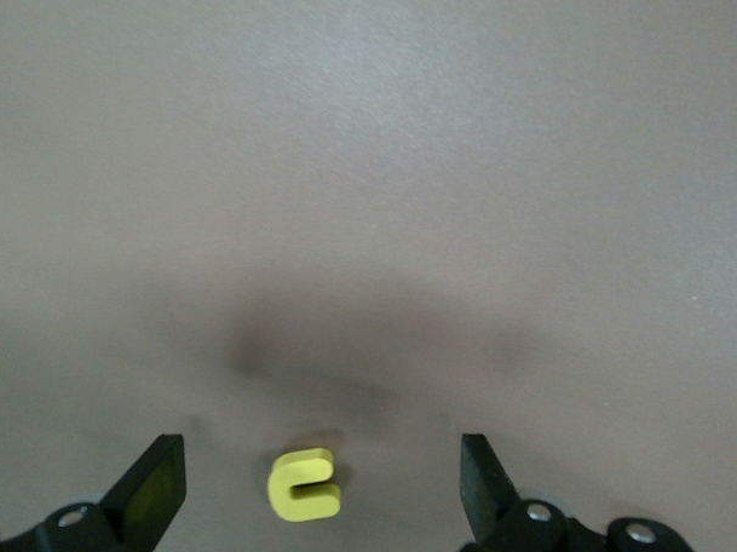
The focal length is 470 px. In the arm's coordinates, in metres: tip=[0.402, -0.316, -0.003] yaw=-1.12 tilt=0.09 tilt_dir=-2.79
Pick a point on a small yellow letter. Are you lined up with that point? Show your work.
Small yellow letter: pixel (297, 500)
Where the gripper would land: (325, 435)
Offset right in the image ≈ -0.011 m
Offset up in the image ≈ -0.023 m
Image right, in the arm's axes = (cos(yaw), sin(yaw)) = (cos(-1.12), sin(-1.12)) = (0.436, -0.900)
Image up, in the arm's axes = (-sin(yaw), cos(yaw)) = (0.900, 0.436)
Move = offset right · image right + offset up · image up = -0.011 · (0.436, -0.900) + (-0.023) · (0.900, 0.436) = (-0.025, 0.000) m
New position = tip + move = (0.402, -0.316) + (-0.025, 0.000) = (0.377, -0.316) m
Distance to move = √((-0.025)² + 0.000²) = 0.025 m
Lined up (within 0.02 m)? 0.025 ≥ 0.02, so no
